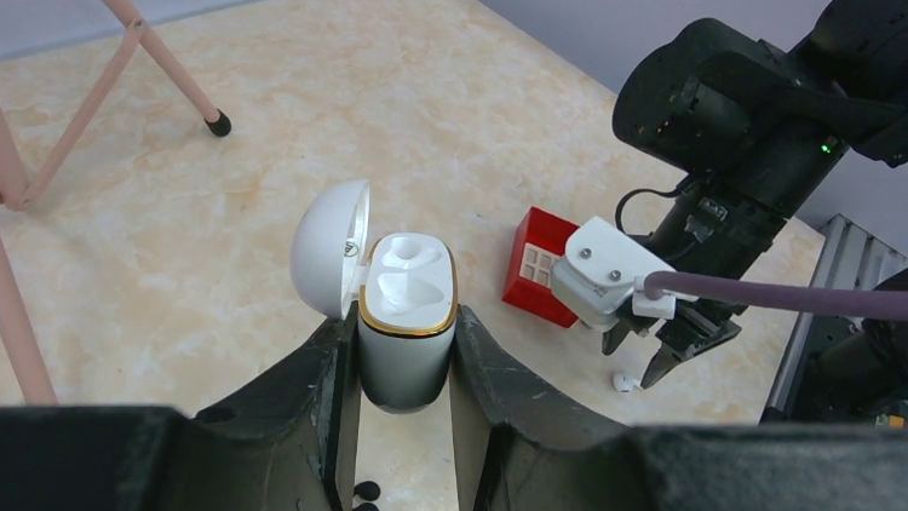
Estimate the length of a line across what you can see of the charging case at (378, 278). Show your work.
Real size ≈ 5.3 cm
Endpoints: (321, 193), (444, 377)
Size in the image = sqrt((444 - 321)^2 + (377 - 193)^2) = 221 px
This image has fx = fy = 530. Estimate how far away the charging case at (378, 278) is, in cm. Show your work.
Distance = focal length * real size / size in the image = 530 * 5.3 / 221 = 12.7 cm
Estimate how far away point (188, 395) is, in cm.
34.1
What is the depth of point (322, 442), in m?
0.08
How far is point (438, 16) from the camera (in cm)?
75.2
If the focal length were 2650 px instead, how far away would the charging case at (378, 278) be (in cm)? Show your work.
Distance = focal length * real size / size in the image = 2650 * 5.3 / 221 = 63.6 cm
